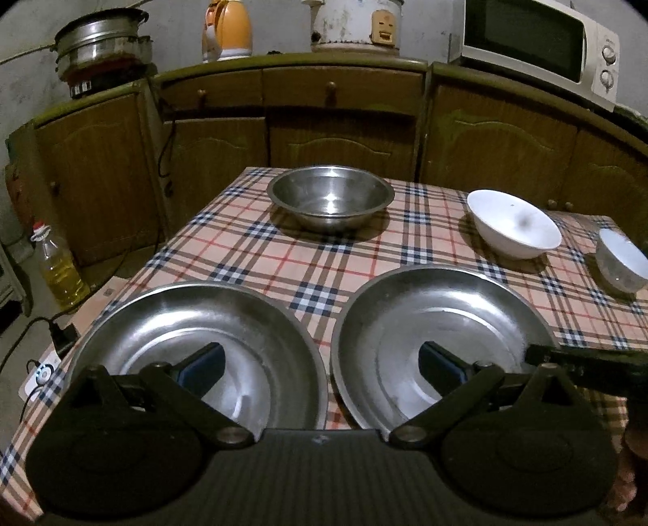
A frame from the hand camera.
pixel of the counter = <283, 259>
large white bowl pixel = <514, 226>
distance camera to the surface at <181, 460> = 48 millimetres
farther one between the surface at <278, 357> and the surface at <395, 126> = the surface at <395, 126>
